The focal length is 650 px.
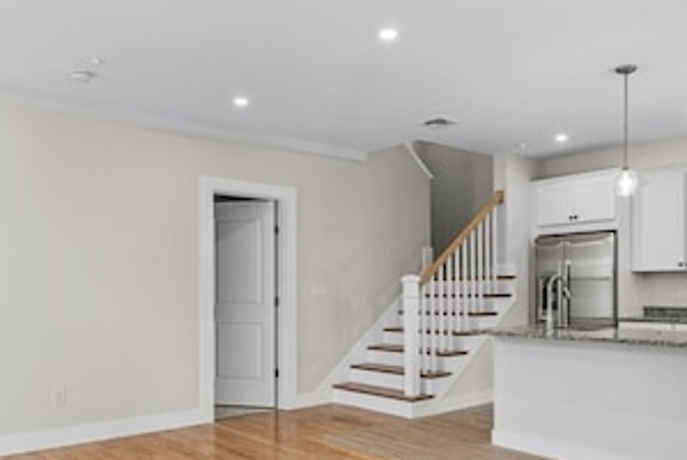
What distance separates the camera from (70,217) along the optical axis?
5.04 meters

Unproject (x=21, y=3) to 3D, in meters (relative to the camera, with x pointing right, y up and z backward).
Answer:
(-1.61, 1.11, -3.45)

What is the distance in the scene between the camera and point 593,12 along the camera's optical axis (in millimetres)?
3553

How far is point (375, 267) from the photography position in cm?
708

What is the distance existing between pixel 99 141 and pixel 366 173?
2788 mm

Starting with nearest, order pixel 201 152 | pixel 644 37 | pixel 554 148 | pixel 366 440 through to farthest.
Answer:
1. pixel 644 37
2. pixel 366 440
3. pixel 201 152
4. pixel 554 148

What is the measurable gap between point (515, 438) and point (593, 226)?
117 inches

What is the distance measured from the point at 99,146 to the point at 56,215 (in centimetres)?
65

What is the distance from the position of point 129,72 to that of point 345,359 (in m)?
3.59

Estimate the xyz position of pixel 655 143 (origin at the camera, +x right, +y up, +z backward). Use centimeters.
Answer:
(306, 82, -646)

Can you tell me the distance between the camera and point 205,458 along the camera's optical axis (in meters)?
4.42

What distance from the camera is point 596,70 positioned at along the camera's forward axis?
14.6ft

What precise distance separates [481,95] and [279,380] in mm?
3198

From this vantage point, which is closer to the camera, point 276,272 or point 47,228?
point 47,228

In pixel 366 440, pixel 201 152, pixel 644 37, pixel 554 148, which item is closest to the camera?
pixel 644 37

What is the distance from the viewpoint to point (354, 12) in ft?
11.7

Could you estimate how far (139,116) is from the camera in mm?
5385

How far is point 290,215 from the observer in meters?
6.33

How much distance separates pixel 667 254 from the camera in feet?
20.2

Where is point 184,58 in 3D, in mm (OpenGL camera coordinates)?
(-977, 1034, -4198)

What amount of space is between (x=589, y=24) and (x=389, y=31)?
1.10m

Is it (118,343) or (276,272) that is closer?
(118,343)

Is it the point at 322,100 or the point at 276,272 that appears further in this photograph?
the point at 276,272
